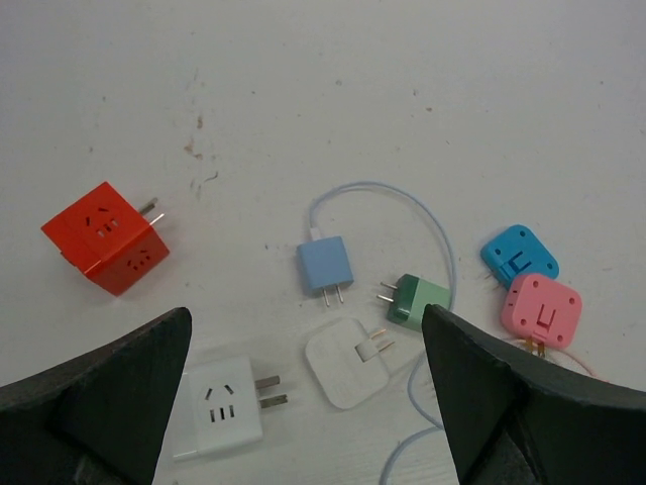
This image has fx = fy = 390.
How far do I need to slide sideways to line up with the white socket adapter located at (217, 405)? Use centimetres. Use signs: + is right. -6.6
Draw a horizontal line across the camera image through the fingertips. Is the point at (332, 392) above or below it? Below.
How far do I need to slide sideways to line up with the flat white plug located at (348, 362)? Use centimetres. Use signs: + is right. 2.4
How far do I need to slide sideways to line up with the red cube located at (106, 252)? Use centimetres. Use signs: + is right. -15.6
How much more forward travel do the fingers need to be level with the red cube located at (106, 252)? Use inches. 4.3
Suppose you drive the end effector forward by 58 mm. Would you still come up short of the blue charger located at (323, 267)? Yes.
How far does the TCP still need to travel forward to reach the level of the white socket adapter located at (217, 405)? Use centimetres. 1.4
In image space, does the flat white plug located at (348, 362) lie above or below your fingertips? Below.
